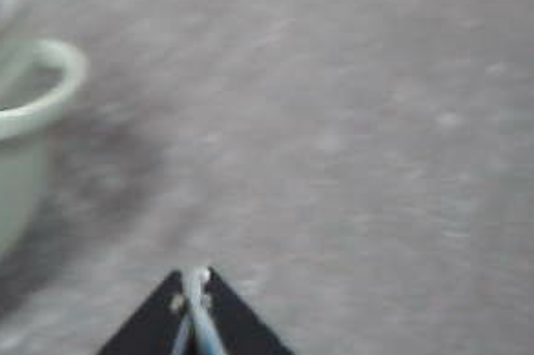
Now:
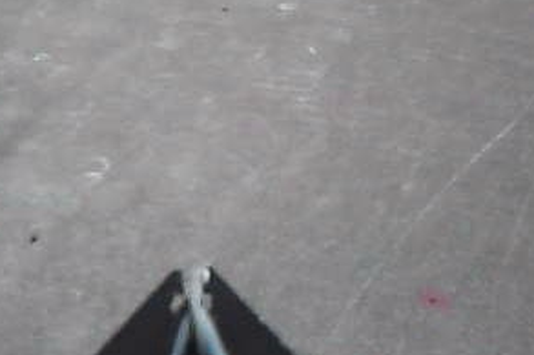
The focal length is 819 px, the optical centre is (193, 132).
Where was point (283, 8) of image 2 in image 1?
[442, 118]
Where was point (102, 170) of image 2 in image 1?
[258, 275]
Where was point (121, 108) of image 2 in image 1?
[280, 213]
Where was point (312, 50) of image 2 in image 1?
[467, 179]
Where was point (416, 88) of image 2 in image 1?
out of view
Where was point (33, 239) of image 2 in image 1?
hidden
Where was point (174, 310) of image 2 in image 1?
on the gripper
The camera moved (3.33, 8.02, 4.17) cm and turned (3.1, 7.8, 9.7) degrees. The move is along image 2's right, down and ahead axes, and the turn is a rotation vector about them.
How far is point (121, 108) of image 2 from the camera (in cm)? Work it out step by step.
In image 1: (280, 213)
Lens distortion: small
With the camera's turn undone = (280, 213) rotated by (-3.1, -7.8, -9.7) degrees = (185, 251)
Parallax in y = 251 − 108 = 143 px
Pixels from centre = 251 − 132 = 119 px
Depth = (focal length × move down − pixels from centre × move ahead) / parallax = (819 × 8.02 − 119 × 4.17) / 143 = (6568.38 − 496.23) / 143 = 6072.15 / 143 = 42.5 cm
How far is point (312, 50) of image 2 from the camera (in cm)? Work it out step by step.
In image 1: (467, 179)
Lens distortion: small
With the camera's turn undone = (467, 179) rotated by (-3.1, -7.8, -9.7) degrees = (356, 185)
Parallax in y = 185 − 50 = 135 px
Pixels from centre = 185 − 132 = 53 px
Depth = (focal length × move down − pixels from centre × move ahead) / parallax = (819 × 8.02 − 53 × 4.17) / 135 = (6568.38 − 221.01) / 135 = 6347.37 / 135 = 47.0 cm
